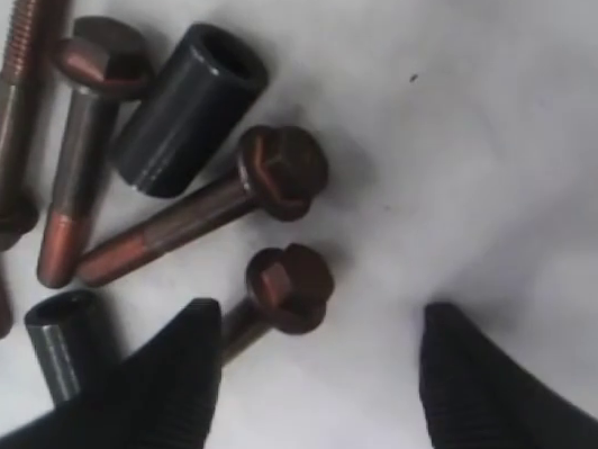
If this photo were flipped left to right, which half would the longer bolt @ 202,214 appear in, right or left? Right.
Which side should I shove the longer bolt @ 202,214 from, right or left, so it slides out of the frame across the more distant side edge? Left.
